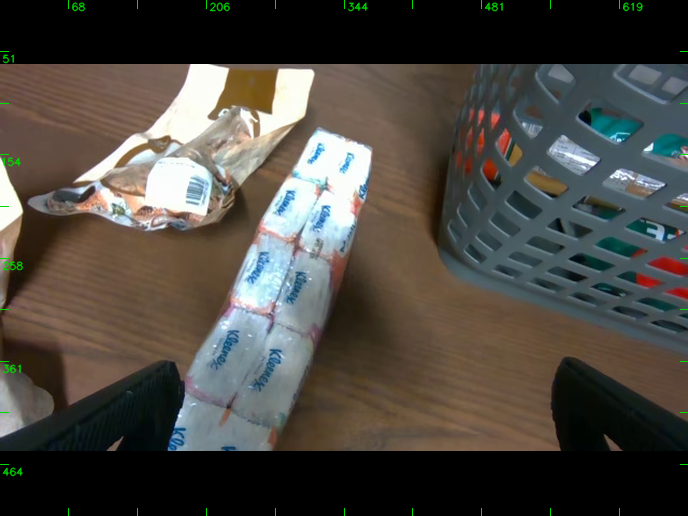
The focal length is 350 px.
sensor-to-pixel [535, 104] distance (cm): 17.7
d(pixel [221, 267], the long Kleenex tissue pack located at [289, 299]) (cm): 10.1
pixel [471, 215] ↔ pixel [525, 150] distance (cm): 7.2
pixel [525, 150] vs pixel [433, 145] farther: pixel [433, 145]
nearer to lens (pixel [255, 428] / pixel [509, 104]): pixel [255, 428]
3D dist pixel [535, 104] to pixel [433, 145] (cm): 24.7
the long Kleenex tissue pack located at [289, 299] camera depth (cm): 21.3
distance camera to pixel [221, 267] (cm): 28.5
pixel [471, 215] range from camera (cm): 25.9
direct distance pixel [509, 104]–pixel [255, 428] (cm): 22.7
